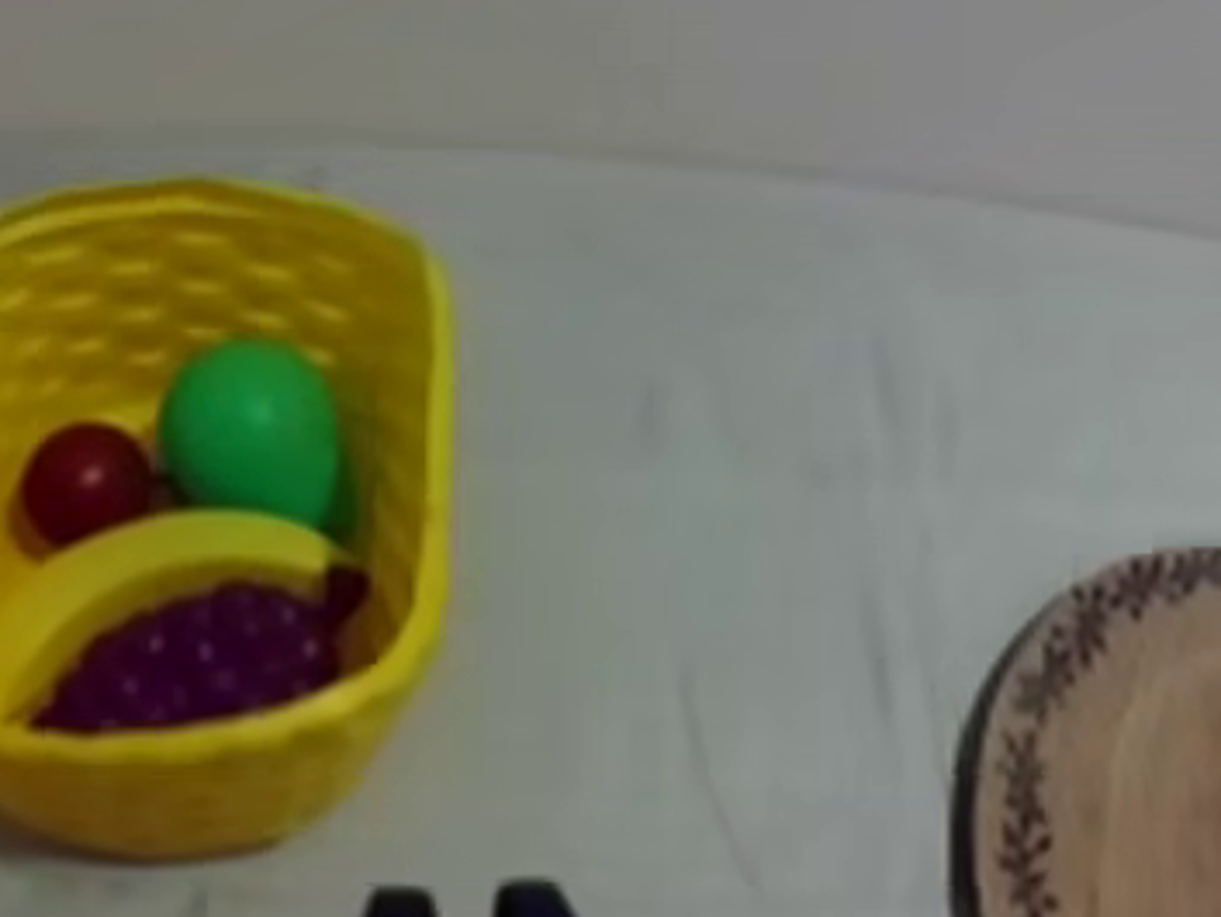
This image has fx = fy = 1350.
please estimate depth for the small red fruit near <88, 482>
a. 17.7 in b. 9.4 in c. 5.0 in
a
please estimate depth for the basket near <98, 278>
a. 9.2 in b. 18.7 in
b
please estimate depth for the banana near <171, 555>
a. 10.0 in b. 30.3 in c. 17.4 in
c
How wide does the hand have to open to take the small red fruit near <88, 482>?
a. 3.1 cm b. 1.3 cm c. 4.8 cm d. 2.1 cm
c
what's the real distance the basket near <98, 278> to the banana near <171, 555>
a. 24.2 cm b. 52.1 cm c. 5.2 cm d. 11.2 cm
d
